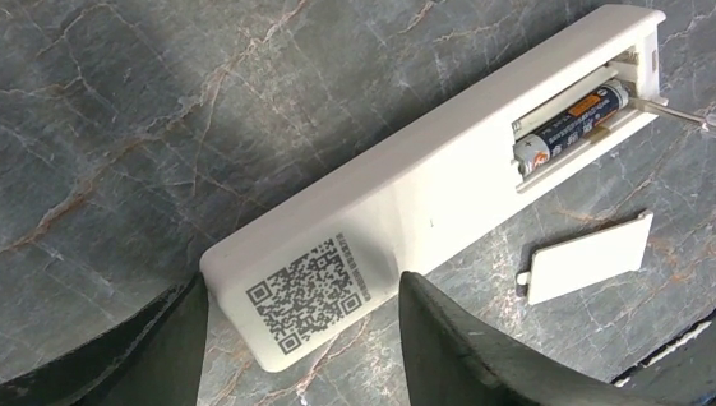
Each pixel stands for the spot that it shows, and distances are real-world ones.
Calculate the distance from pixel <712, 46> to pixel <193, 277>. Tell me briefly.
Around 20 cm.
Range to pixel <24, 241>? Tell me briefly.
12 cm, roughly.
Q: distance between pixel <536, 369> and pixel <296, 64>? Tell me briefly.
Roughly 9 cm.
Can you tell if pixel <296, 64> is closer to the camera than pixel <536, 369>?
No.
